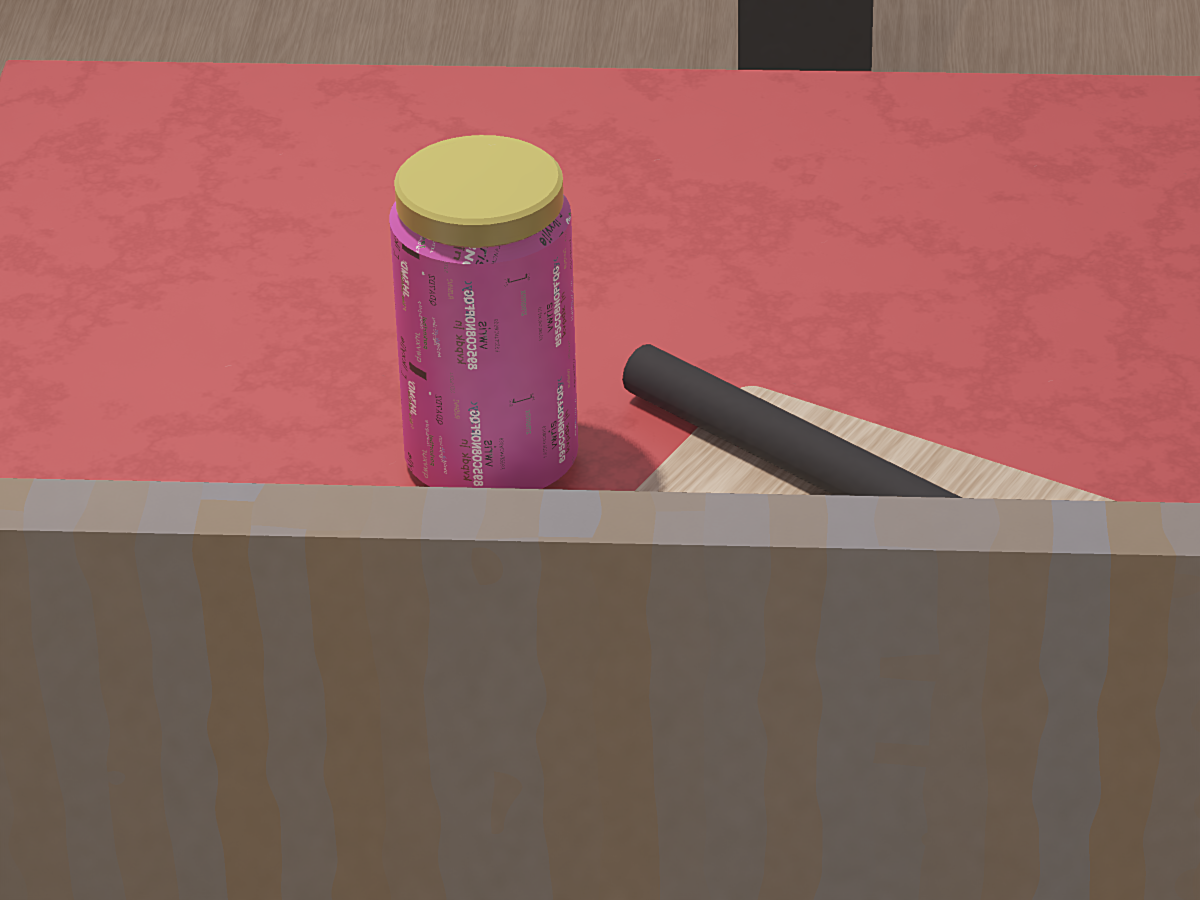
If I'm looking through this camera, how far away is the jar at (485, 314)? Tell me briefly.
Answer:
Roughly 1.63 m from the viewpoint.
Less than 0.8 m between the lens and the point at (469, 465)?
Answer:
no
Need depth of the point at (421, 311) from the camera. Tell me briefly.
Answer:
About 1.64 m.
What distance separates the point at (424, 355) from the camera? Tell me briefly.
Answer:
It's 1.65 m away.
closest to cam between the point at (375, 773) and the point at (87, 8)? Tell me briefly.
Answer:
Should be the point at (375, 773).
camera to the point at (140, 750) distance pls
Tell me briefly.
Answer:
The point at (140, 750) sits about 0.89 m away.
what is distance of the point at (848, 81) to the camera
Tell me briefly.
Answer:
Approximately 2.00 m.
